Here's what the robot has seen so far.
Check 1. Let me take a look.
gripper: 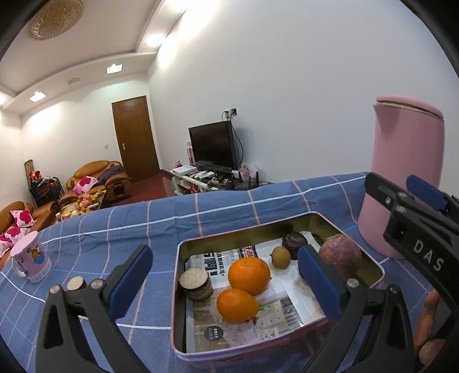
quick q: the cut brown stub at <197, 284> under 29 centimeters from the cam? Yes.
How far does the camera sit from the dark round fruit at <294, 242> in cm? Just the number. 21.1
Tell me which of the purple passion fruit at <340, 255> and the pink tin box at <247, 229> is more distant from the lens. pink tin box
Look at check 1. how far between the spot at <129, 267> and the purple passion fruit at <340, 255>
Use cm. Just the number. 16.7
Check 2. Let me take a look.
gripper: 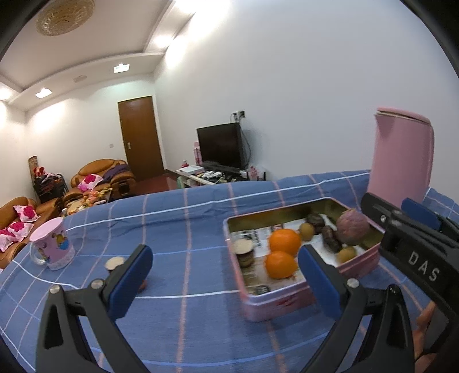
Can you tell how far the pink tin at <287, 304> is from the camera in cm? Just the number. 13.8
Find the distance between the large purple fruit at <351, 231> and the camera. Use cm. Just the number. 17.6
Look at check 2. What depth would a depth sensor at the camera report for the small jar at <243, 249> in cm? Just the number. 21.5
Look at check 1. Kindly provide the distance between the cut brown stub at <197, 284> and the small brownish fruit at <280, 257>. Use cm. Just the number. 10.4
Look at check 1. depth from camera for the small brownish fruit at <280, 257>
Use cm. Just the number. 19.7
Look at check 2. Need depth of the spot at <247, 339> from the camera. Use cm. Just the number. 12.5
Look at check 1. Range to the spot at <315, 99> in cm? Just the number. 84.9
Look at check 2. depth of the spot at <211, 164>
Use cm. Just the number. 201.5
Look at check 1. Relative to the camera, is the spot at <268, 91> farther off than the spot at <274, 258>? Yes.
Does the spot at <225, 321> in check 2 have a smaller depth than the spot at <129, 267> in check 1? No.
